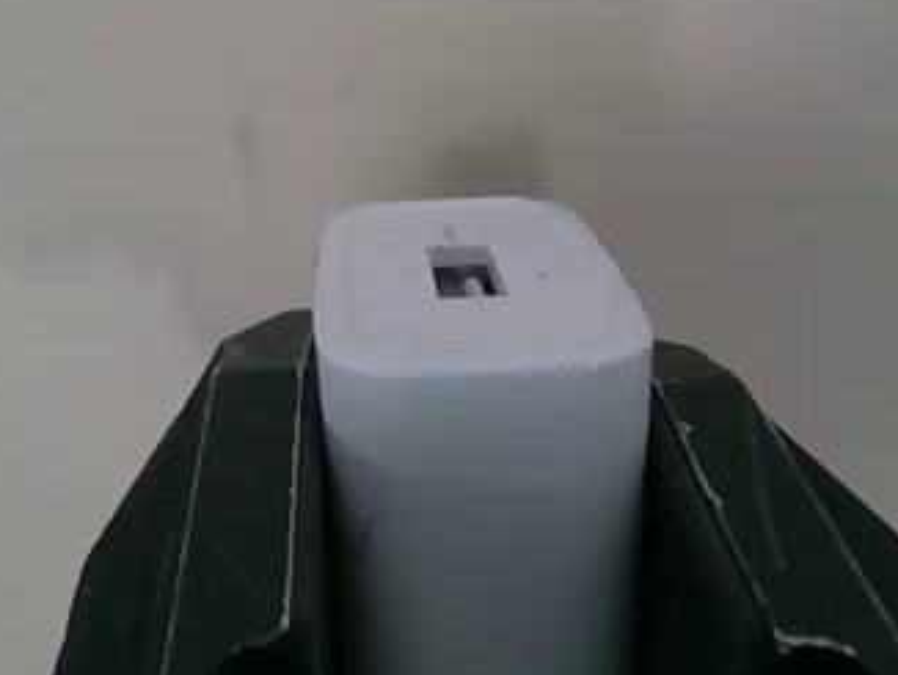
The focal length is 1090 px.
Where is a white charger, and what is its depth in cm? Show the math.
Location: (483, 340)
Endpoints: (340, 541), (637, 533)
Span in the image = √((637 - 340)² + (541 - 533)²) = 297 px
Real span ≈ 2.0 cm
Distance from the camera = focal length × real span / span in the image = 1090 × 2.0 / 297 = 7.3 cm
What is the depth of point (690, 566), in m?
0.07
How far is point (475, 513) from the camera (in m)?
0.07
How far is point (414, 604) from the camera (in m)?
0.07
